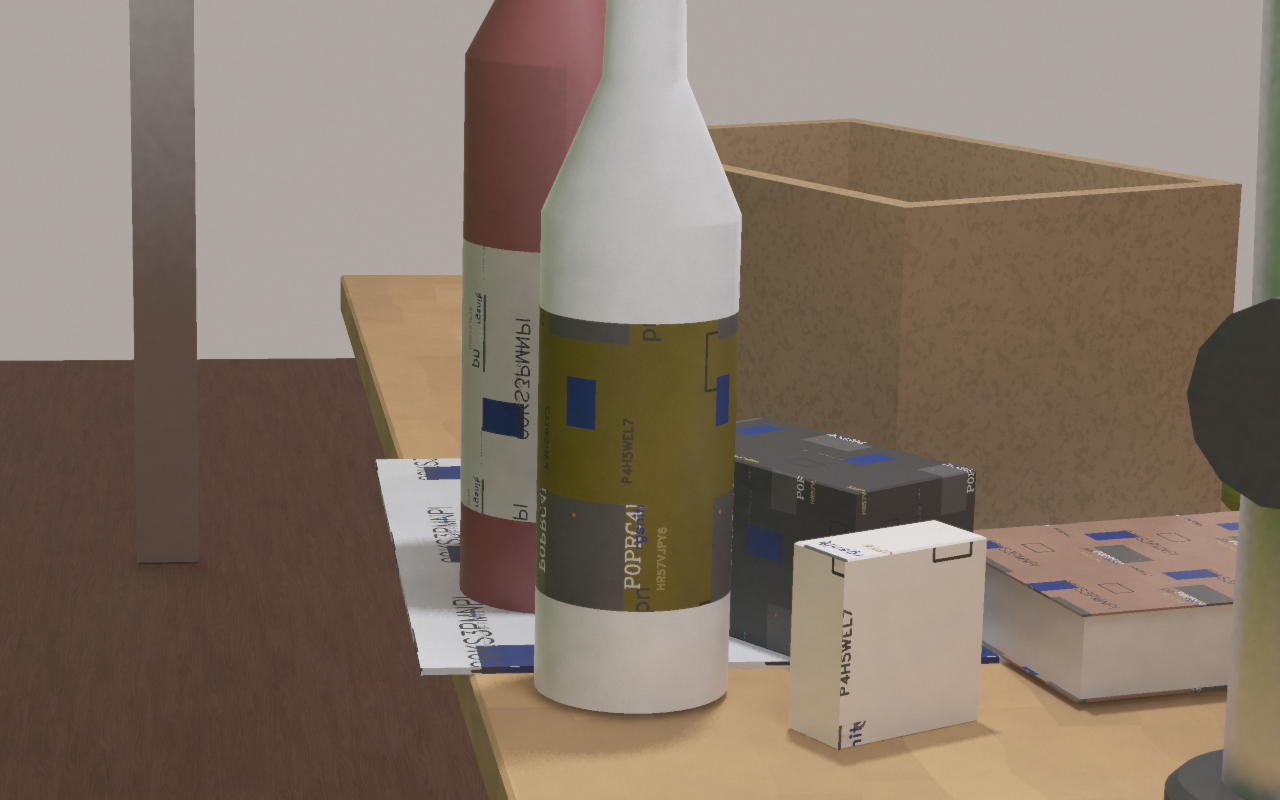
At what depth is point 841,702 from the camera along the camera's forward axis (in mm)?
1046

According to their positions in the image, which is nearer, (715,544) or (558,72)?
(715,544)

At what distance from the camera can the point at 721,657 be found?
1097 millimetres

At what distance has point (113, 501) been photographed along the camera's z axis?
459.6 centimetres

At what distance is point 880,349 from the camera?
1.250 m

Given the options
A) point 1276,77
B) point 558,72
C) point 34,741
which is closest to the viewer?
point 1276,77

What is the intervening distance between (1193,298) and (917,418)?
0.167 metres

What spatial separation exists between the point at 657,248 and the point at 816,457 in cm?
16.6

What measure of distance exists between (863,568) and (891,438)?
21.6cm

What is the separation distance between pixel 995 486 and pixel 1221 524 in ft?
0.340

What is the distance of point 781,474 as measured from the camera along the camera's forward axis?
114.5 cm

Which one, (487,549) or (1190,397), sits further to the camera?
(487,549)

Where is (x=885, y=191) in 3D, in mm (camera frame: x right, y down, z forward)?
(133, -113, 1541)

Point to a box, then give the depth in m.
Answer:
[886, 633], 1.052 m

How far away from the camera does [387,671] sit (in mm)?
3731

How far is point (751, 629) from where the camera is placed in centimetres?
117.0

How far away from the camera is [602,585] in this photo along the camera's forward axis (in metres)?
1.070

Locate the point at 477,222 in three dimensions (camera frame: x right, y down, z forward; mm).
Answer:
(-68, -74, 1192)
